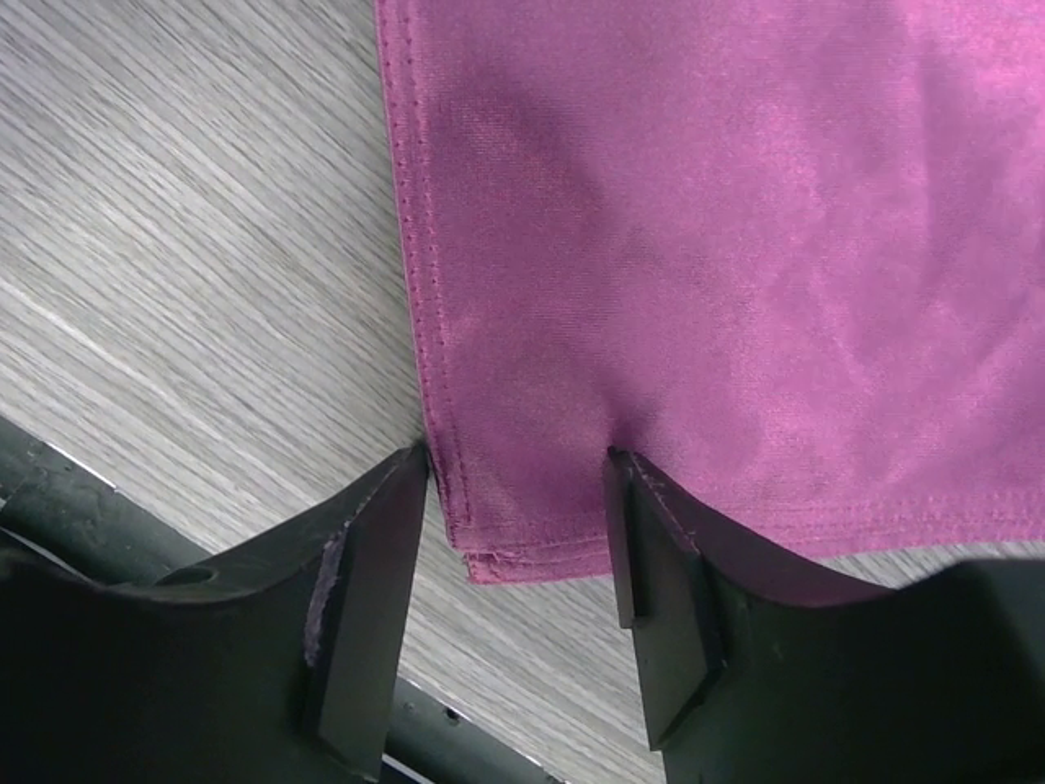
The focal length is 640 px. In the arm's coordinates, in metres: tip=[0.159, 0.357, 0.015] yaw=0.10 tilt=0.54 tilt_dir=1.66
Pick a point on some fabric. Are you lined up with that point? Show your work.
Fabric: pixel (720, 237)
Going straight down, the gripper lands at: (513, 468)
Offset right in the image ≈ 0.044 m
Offset up in the image ≈ 0.053 m
Image right, in the arm's axes = (cos(yaw), sin(yaw)) = (cos(0.10), sin(0.10)) = (0.995, 0.100)
Image up, in the arm's axes = (-sin(yaw), cos(yaw)) = (-0.100, 0.995)
Move = offset right × image right + offset up × image up = 0.044 × (0.995, 0.100) + 0.053 × (-0.100, 0.995) = (0.038, 0.057) m
Target = tip + move = (0.159, 0.357) + (0.038, 0.057) = (0.197, 0.414) m
Length of the move = √(0.038² + 0.057²) = 0.069 m
Lined up (within 0.02 m)? 0.069 ≥ 0.02, so no
